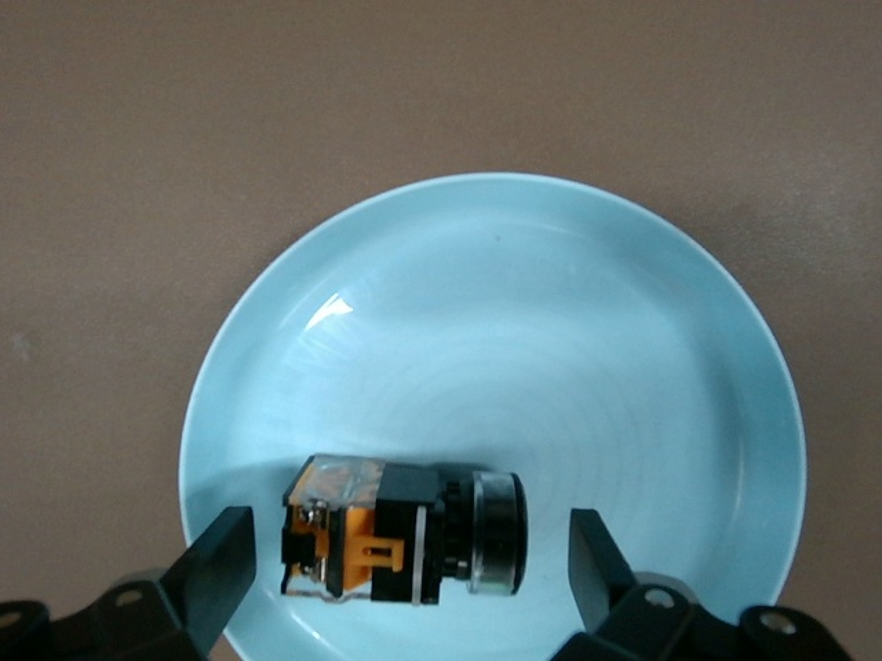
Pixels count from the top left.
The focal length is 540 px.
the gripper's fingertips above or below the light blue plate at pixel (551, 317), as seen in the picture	below
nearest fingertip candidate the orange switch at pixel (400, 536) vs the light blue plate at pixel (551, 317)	the orange switch
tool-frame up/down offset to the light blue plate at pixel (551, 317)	up by 6.8 cm
